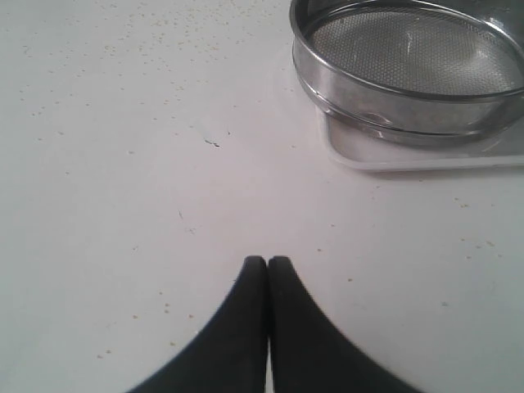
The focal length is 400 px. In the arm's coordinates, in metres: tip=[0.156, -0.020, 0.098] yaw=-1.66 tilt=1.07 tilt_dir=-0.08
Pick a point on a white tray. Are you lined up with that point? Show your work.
White tray: pixel (357, 151)
Spot straight below the gripper: (267, 385)
Offset right in the picture ~ 0.070 m
Offset up in the picture ~ 0.161 m
Picture right, in the arm's axes = (cos(yaw), sin(yaw)) = (cos(-1.66), sin(-1.66)) = (-0.089, -0.996)
Picture up, in the arm's axes = (-sin(yaw), cos(yaw)) = (0.996, -0.089)
Move = offset right * picture right + offset up * picture up = 0.070 * (-0.089, -0.996) + 0.161 * (0.996, -0.089) = (0.154, -0.084) m
New position = tip + move = (0.156, -0.020) + (0.154, -0.084) = (0.310, -0.104) m
Length of the move = sqrt(0.154**2 + (-0.084)**2) = 0.175 m
Lined up (within 0.02 m)? 0.175 >= 0.02, so no
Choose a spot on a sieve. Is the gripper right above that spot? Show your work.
Sieve: pixel (419, 73)
Spot straight below the gripper: (267, 385)
Offset right in the picture ~ 0.129 m
Offset up in the picture ~ 0.233 m
Picture right, in the arm's axes = (cos(yaw), sin(yaw)) = (cos(-1.66), sin(-1.66)) = (-0.089, -0.996)
Picture up, in the arm's axes = (-sin(yaw), cos(yaw)) = (0.996, -0.089)
Move = offset right * picture right + offset up * picture up = 0.129 * (-0.089, -0.996) + 0.233 * (0.996, -0.089) = (0.221, -0.149) m
New position = tip + move = (0.156, -0.020) + (0.221, -0.149) = (0.377, -0.169) m
Length of the move = sqrt(0.221**2 + (-0.149)**2) = 0.267 m
Lined up (within 0.02 m)? 0.267 >= 0.02, so no
